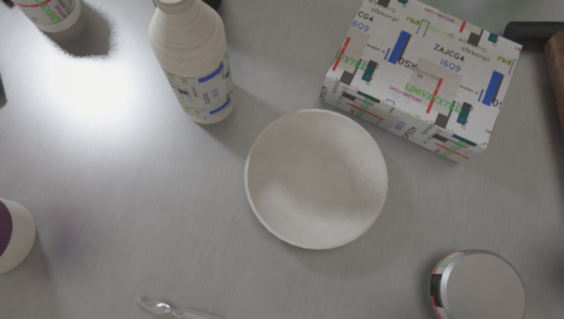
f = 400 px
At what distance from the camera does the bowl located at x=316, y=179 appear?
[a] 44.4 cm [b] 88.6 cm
[a] 44.4 cm
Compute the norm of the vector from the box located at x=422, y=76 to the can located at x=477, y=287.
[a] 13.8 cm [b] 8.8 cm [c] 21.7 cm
[c] 21.7 cm
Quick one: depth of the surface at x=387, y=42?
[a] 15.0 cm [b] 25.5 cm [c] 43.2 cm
[c] 43.2 cm
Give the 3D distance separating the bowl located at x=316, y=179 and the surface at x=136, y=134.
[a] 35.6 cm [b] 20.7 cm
[b] 20.7 cm
